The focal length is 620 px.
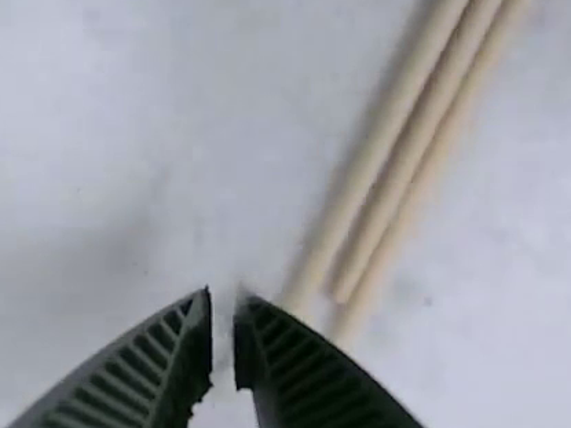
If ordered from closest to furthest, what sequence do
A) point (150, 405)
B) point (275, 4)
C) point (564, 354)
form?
point (150, 405), point (275, 4), point (564, 354)

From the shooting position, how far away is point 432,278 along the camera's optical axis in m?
0.168

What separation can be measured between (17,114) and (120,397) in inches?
3.31

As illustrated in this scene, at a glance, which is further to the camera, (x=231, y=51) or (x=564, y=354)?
(x=564, y=354)

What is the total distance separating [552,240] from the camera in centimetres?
16.3

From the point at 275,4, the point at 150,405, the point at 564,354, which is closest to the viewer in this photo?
the point at 150,405

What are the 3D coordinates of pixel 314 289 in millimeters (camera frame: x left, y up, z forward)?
(-8, -20, 168)

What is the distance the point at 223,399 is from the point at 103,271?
0.053 m

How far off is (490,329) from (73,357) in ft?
0.383

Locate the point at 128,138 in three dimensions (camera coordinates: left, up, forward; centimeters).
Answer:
(3.8, 1.9, 15.0)

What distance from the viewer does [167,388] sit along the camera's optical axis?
0.097m

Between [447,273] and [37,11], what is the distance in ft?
0.393

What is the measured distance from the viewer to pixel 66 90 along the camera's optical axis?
0.145 meters

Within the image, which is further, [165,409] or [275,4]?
[275,4]

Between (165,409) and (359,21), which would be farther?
(359,21)

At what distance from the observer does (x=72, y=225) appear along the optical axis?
0.160 metres

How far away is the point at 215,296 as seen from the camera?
0.556ft

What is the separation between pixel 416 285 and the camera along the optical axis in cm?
16.9

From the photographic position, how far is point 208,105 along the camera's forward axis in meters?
0.146

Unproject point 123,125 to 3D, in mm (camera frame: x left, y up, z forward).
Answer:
(39, 21, 149)

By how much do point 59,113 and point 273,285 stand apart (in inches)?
2.76

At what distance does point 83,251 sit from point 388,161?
8.3 centimetres

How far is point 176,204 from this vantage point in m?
0.158
